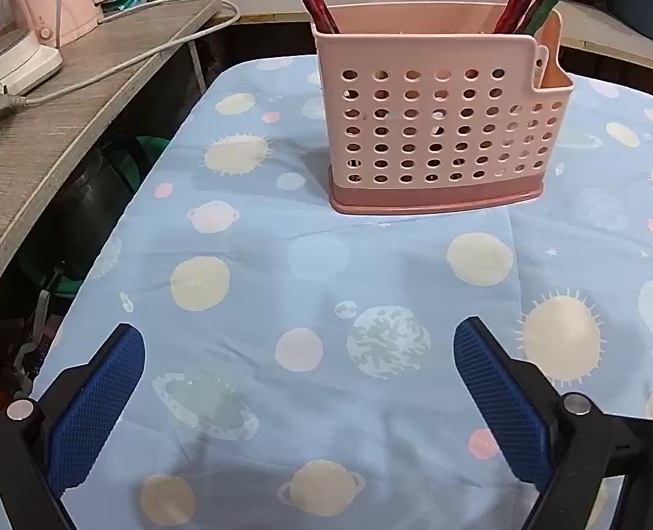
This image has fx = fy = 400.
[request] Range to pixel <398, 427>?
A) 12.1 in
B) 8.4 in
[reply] B
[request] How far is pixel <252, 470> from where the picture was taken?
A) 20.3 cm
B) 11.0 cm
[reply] A
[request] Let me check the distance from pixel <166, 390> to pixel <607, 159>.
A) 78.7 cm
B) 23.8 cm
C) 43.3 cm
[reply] C
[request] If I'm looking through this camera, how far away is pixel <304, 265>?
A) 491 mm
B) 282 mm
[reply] B
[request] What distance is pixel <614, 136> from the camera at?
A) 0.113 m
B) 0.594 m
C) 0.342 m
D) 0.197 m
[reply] C
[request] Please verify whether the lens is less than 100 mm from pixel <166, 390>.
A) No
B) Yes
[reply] A
